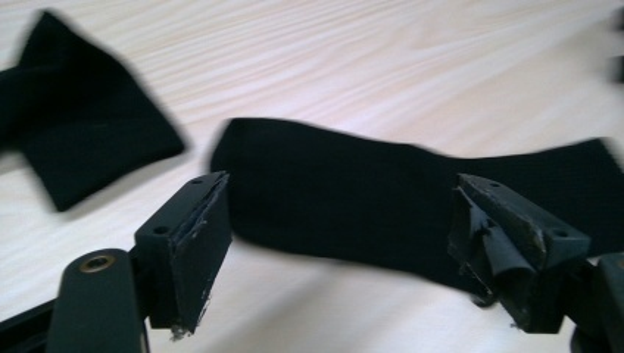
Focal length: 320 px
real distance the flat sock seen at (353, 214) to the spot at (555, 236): 11 cm.
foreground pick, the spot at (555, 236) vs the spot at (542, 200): The spot at (555, 236).
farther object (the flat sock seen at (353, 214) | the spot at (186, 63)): The spot at (186, 63).
